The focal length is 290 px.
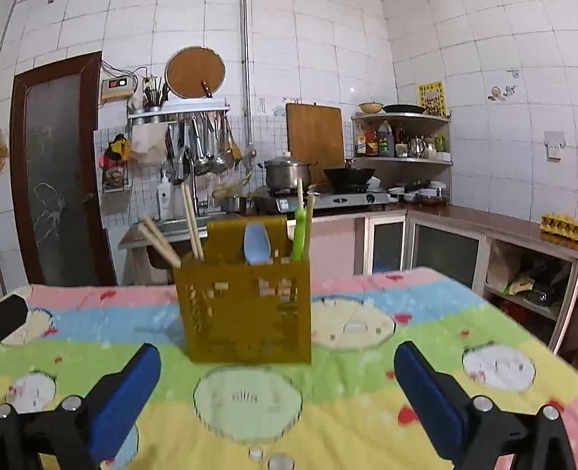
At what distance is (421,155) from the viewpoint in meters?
1.794

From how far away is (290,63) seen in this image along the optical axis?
173.0 centimetres

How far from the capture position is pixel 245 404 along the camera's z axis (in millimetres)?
247

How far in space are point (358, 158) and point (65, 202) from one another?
6.565 ft

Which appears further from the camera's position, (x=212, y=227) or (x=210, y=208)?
(x=210, y=208)

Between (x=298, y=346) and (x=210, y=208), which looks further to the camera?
(x=210, y=208)

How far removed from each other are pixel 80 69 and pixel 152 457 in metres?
1.949

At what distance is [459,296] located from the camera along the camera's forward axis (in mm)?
410

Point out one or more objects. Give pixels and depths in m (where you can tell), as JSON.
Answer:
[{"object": "pot", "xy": [289, 171], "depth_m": 1.445}, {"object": "striped cartoon tablecloth", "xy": [321, 423], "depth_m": 0.219}, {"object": "green utensil", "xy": [300, 234], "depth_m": 0.346}, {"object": "egg tray", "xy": [564, 224]}, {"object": "mustard-yellow perforated utensil holder", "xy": [245, 312], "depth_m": 0.304}, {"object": "light blue spoon", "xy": [256, 243], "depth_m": 0.361}]

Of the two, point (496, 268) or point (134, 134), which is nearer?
point (496, 268)

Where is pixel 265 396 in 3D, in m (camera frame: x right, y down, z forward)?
(-0.023, 0.165, 0.258)

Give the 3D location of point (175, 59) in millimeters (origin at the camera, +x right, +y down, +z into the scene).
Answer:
(-668, -1089, 1396)

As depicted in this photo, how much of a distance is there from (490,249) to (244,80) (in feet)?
5.558

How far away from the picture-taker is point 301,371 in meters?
0.301

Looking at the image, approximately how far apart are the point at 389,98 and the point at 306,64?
2.646ft

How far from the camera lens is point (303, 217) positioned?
344mm

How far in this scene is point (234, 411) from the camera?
0.774 feet

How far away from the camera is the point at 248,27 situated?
153.3 centimetres
